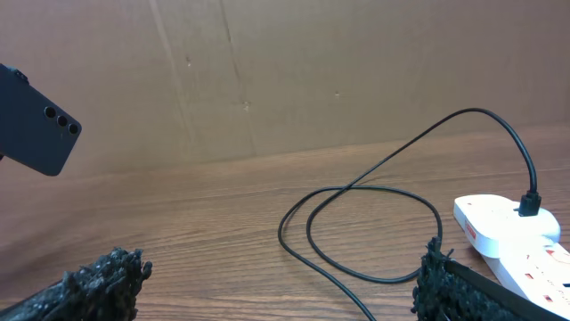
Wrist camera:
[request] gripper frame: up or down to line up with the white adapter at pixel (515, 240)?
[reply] Down
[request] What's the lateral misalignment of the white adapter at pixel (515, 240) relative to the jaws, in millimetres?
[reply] Right 214 millimetres
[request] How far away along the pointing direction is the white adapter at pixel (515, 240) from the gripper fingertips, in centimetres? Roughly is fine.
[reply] 14 centimetres
